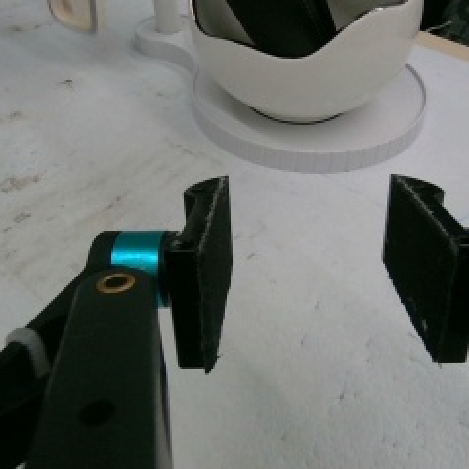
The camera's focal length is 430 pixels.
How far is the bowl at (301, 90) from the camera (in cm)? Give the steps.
Physical size ≈ 11.5 cm
Edge pixels: (200, 61), (405, 61)
Size in pixels = 405 - 200 = 205 px
Distance from the camera = focal length × physical size / size in pixels = 430 × 11.5 / 205 = 24.1 cm
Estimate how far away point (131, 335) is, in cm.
6.2
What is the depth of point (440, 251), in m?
0.09
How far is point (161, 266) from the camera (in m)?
0.08
